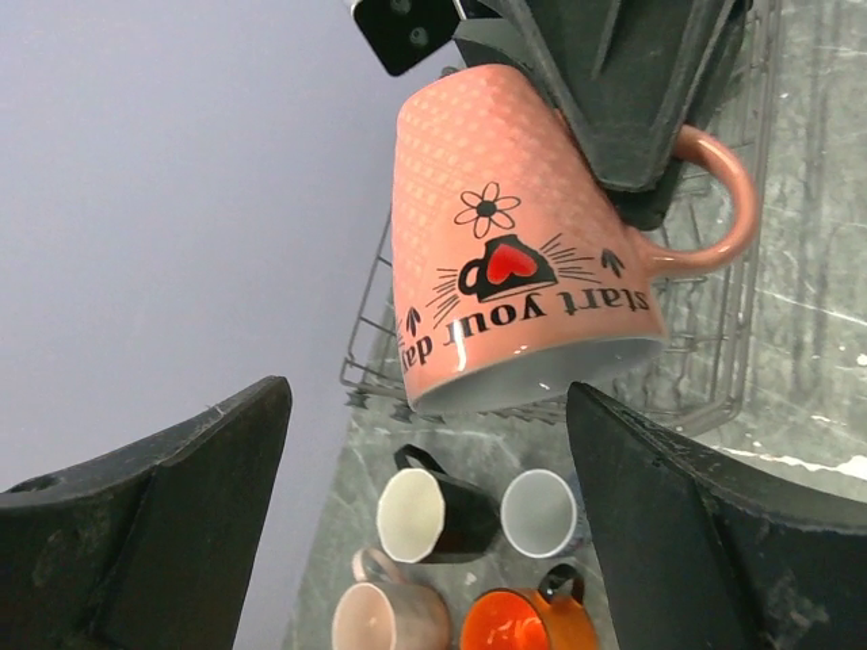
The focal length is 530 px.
For 'the gripper does not have the orange mug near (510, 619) on its ___ side' to be inaccurate in the camera view, which word goes in the blank, left or right?
Answer:
right
In the camera's view, shifting the gripper which way, left or right, would narrow the sideways gap to the orange mug?
Answer:
right
